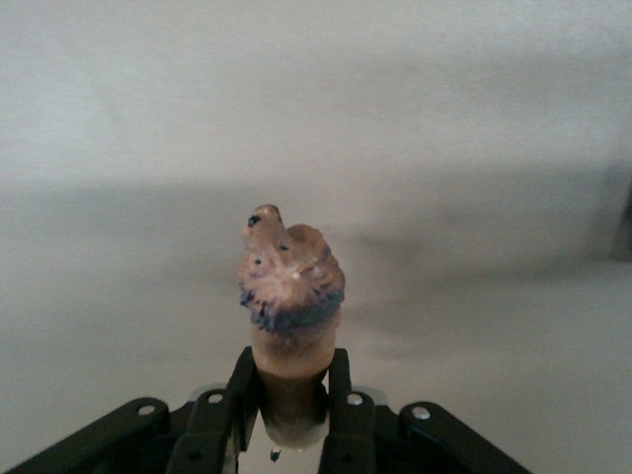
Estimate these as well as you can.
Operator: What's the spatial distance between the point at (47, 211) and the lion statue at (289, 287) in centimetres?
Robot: That's roughly 19.6cm.
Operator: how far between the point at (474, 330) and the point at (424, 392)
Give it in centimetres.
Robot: It's about 5.2cm.
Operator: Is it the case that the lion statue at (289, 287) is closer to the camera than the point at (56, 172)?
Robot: yep
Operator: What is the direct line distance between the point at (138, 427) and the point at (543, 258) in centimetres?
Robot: It's about 21.6cm.
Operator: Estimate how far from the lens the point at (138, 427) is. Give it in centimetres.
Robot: The depth is 10.2cm.
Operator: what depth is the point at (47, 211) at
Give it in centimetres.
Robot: 22.4cm from the camera.
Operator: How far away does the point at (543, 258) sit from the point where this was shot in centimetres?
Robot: Looks like 21.9cm.
